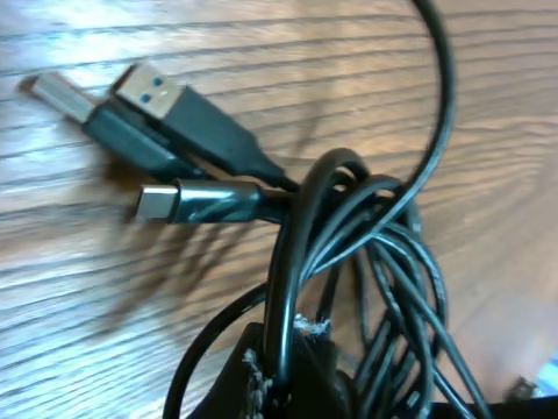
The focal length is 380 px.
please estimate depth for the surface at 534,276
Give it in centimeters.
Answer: 42.7 centimeters
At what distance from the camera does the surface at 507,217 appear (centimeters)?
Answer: 31.8 centimeters
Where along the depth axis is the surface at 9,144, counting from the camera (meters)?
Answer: 0.089 meters
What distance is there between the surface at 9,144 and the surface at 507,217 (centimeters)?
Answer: 34.5 centimeters
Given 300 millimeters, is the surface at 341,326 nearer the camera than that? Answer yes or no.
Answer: yes
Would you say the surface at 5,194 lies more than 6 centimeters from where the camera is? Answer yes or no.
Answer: yes
